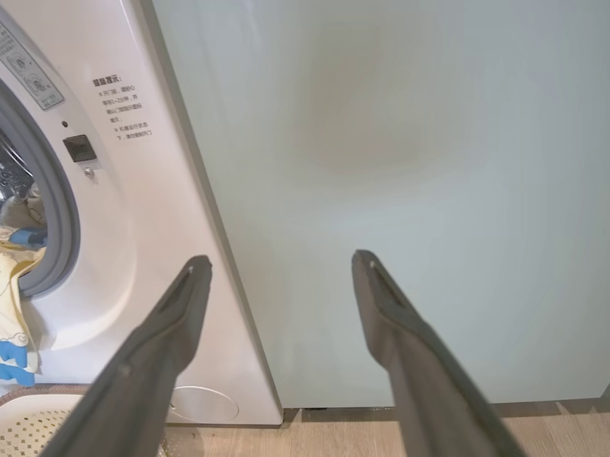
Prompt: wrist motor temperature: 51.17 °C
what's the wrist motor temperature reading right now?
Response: 51.17 °C

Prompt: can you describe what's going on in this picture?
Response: a white front-loading washing machine stands on the left with its door open and some laundry hanging out of it. next to it is a big, plain pale green panel, and a light-coloured basket sits on the wood-look floor at the bottom left. two dark gripper fingers reach in from the bottom of the view.

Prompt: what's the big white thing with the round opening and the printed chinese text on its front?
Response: it's a front-loading washing machine.

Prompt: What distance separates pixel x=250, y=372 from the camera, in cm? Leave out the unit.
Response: 44.5

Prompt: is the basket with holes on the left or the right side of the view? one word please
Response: left

